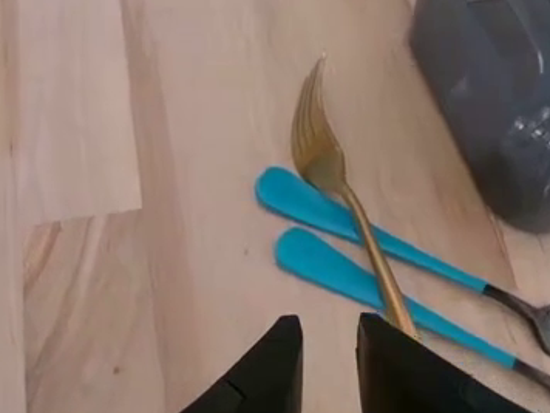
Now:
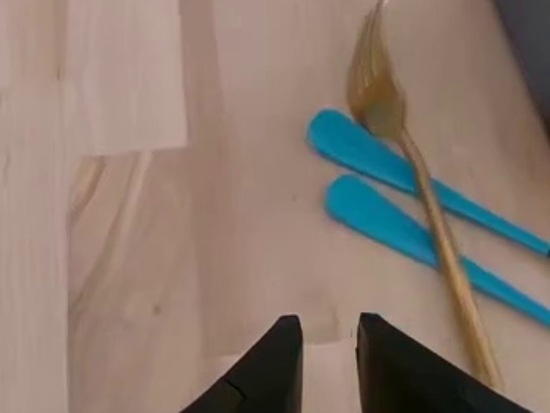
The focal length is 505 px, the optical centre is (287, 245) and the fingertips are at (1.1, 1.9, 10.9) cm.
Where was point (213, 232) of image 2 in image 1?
[170, 290]
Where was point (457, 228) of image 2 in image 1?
[399, 271]
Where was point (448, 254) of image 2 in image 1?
[392, 296]
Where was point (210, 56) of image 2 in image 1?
[160, 122]
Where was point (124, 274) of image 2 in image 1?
[81, 337]
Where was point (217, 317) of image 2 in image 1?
[177, 374]
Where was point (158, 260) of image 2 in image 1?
[116, 321]
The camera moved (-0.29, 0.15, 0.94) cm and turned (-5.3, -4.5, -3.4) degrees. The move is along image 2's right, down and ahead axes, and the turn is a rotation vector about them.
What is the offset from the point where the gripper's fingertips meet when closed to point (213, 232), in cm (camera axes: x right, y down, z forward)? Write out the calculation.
Same point in image 1: (170, 290)
Lens distortion: small
With the camera's turn undone = (170, 290) rotated by (5.3, 4.5, 3.4) degrees = (210, 237)
Disparity in y = 237 − 232 = 5 px, too small to triangulate
Estimated depth ≈ 18.2 cm
Right of the camera = (x − centre x) × depth ÷ focal length = (213 − 287) × 18.2 ÷ 505 = -2.7 cm
Down from the camera = (y − centre y) × depth ÷ focal length = (232 − 245) × 18.2 ÷ 505 = -0.5 cm
Offset = (right, down, depth) − fingertips = (-2.7, -0.5, 18.2) − (1.1, 1.9, 10.9) = (-3.8, -2.4, 7.3) cm
Is that point where the fingertips would close? no
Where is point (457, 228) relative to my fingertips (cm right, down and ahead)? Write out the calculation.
Same point in image 1: (399, 271)
Lens distortion: small
With the camera's turn undone = (399, 271) rotated by (5.3, 4.5, 3.4) degrees = (441, 232)
Disparity in x = 441 − 457 = -16 px
Pixels from centre = 441 − 287 = 154 px
Depth = (focal length × move right − pixels from centre × move ahead) ÷ disparity = (505 × (-0.29) − 154 × 0.94) ÷ (-16) = (-146.45 − 144.76) ÷ (-16) = -291.21 ÷ (-16) = 18.2 cm
Right of the camera = (x − centre x) × depth ÷ focal length = (457 − 287) × 18.2 ÷ 505 = 6.1 cm
Down from the camera = (y − centre y) × depth ÷ focal length = (228 − 245) × 18.2 ÷ 505 = -0.6 cm
Offset = (right, down, depth) − fingertips = (6.1, -0.6, 18.2) − (1.1, 1.9, 10.9) = (5.0, -2.5, 7.3) cm
Is that point where the fingertips would close? no
